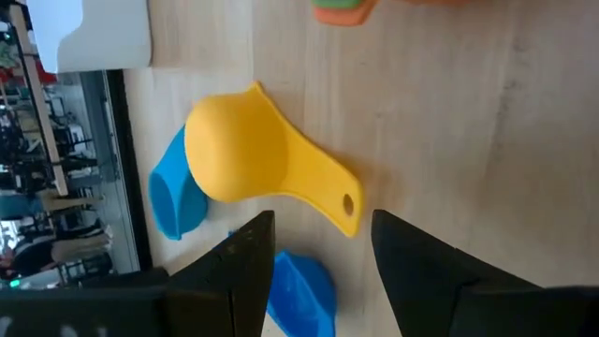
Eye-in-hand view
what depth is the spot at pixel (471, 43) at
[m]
0.099m
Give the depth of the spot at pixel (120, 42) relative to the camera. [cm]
28.3cm
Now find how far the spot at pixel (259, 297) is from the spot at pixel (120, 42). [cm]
30.4cm
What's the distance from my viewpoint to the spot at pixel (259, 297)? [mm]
76mm
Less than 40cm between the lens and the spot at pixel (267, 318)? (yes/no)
Yes
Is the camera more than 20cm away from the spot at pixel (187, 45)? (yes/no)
Yes
